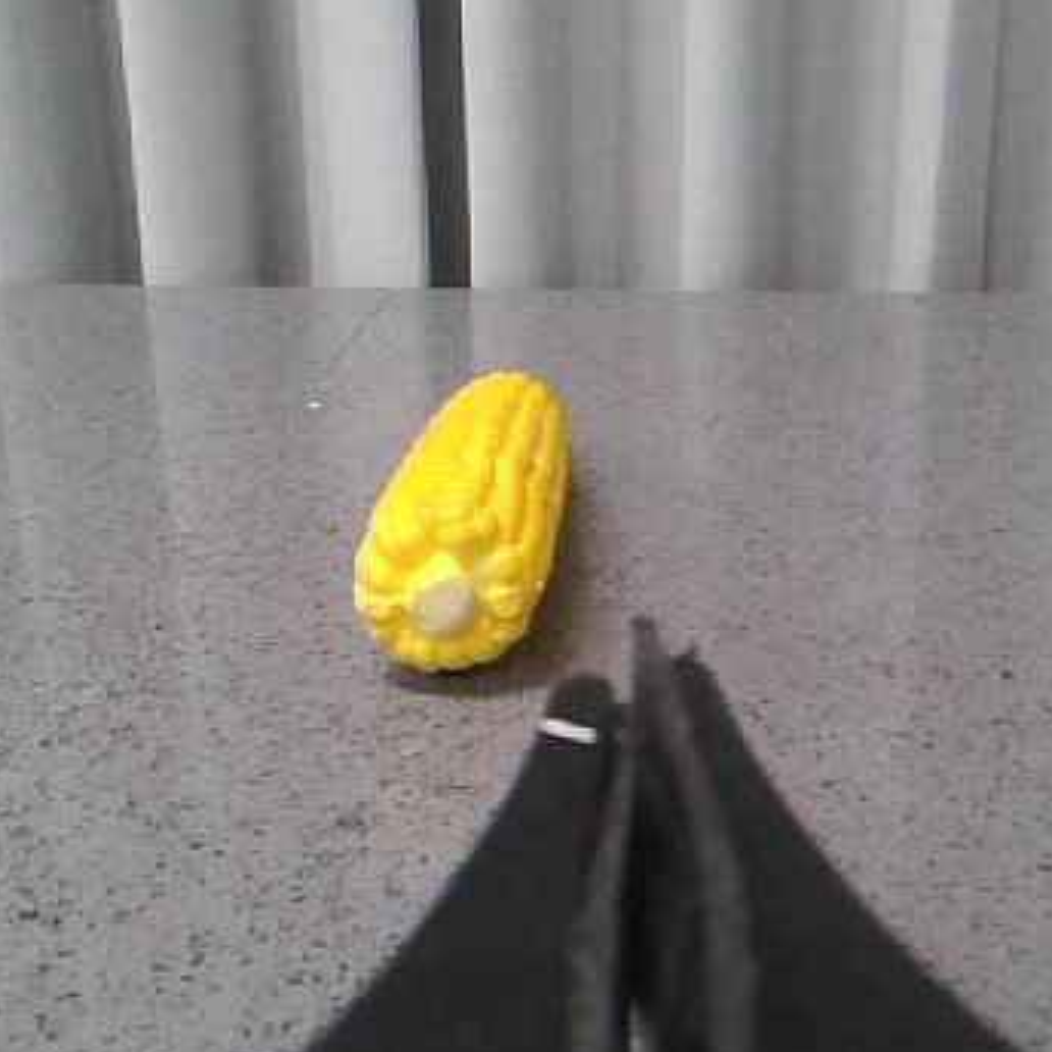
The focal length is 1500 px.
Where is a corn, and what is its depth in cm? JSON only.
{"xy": [454, 561], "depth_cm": 36.1}
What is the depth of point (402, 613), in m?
0.36
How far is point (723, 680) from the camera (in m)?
0.38
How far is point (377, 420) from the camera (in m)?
0.58
